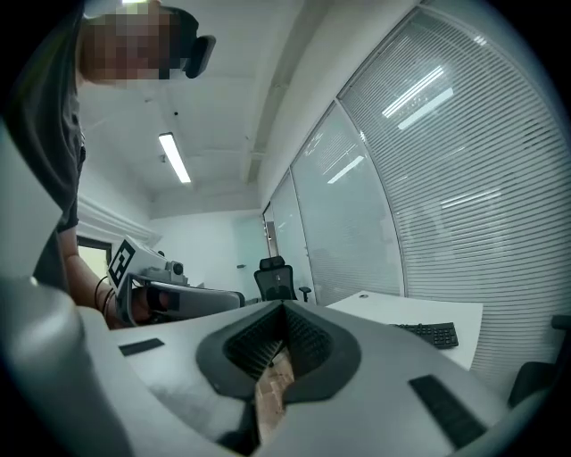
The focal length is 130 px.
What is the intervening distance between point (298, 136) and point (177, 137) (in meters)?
2.21

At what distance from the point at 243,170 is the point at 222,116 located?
1431mm

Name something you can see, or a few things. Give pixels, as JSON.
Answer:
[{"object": "keyboard", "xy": [434, 334]}]

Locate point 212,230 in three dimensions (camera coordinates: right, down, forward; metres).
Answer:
(-1.805, 0.000, 3.046)

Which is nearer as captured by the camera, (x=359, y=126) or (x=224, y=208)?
(x=359, y=126)

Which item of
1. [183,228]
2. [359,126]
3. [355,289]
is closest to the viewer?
[359,126]

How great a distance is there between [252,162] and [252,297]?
125.96 inches

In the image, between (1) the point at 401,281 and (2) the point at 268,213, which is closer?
(1) the point at 401,281

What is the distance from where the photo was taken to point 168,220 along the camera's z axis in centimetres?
273.6

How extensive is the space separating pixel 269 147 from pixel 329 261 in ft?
7.79

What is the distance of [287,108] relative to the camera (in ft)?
5.16

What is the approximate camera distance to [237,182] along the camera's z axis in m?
3.54

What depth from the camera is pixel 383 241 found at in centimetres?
74.5

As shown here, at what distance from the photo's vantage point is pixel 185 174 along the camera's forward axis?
76.61 inches

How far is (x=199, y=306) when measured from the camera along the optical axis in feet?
0.36

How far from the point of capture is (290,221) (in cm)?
200.4

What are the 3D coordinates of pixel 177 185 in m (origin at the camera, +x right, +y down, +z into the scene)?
(-2.862, -1.189, 2.851)

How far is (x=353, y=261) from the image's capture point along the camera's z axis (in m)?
0.99
